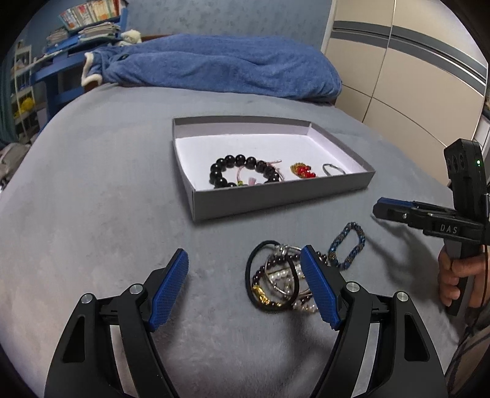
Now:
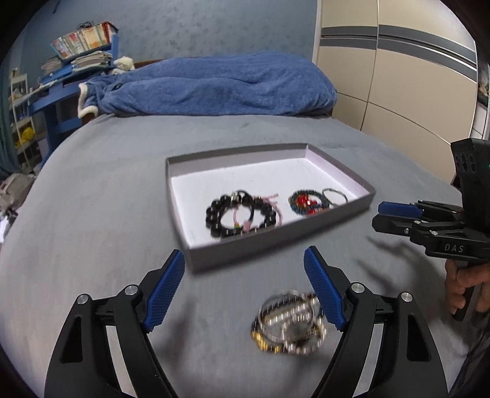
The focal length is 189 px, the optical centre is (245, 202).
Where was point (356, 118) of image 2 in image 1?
[359, 111]
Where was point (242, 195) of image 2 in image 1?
[246, 157]
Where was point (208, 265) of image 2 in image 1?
[211, 215]
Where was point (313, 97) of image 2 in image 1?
[318, 85]
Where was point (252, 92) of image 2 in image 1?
[258, 73]
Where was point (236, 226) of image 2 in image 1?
[240, 183]
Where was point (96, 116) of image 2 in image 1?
[100, 84]
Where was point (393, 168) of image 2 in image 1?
[391, 159]
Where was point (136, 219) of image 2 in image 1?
[138, 173]
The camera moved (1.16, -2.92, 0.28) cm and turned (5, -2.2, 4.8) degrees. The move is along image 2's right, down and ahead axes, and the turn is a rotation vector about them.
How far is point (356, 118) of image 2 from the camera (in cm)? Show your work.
Match in image 1: (359, 111)
Lens distortion: too large to triangulate
Depth by eye: about 127.6 cm
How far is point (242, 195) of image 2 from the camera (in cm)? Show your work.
Match in image 1: (246, 157)
Lens distortion: small
Corrected for the turn = (246, 157) rotated by (-5, 2.2, -4.8) degrees = (250, 174)
Shift in y = 174 - 195 = -21 px
Pixels from centre = 174 - 202 = -28 px
Depth = (focal length * move down - pixels from centre * move ahead) / shift = (189 * (-2.92) - (-28) * 0.28) / (-21) = (-551.88 - (-7.84)) / (-21) = -544.04 / (-21) = 25.9 cm
